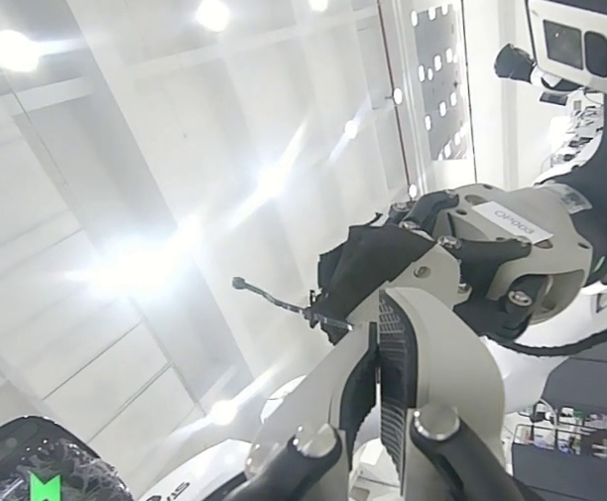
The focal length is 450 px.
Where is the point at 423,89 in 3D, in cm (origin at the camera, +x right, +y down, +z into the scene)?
(205.7, -258.6, 748.6)

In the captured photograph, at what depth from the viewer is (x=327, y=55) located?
645.9 cm

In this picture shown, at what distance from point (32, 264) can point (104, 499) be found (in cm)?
433.2

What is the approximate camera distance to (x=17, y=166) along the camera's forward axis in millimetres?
4367

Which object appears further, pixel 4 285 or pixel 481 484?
pixel 4 285

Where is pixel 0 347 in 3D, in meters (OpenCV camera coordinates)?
(-2.523, 0.890, 4.207)

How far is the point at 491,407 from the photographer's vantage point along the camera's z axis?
83 millimetres

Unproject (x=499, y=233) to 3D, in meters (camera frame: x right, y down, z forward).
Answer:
(0.090, -0.007, 0.191)

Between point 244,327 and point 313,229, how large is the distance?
1696 millimetres

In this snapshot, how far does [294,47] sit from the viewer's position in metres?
6.104

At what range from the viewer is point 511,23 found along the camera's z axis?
21.173 ft

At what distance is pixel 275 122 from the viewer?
5.924 m

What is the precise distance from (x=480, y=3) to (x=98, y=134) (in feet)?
17.884

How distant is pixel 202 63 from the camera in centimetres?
530.8

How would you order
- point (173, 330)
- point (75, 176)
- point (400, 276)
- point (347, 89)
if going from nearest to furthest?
1. point (400, 276)
2. point (75, 176)
3. point (173, 330)
4. point (347, 89)

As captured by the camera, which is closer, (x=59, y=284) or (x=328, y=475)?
(x=328, y=475)

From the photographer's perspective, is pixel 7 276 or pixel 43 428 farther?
pixel 7 276

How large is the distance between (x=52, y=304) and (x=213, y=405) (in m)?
2.123

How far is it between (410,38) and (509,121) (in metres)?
2.031

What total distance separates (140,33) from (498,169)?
5.243 m

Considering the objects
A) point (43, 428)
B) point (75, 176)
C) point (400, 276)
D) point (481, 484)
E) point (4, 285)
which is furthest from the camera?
point (75, 176)

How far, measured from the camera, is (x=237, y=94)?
5.533 metres

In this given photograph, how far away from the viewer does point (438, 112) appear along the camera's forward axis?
24.541 ft
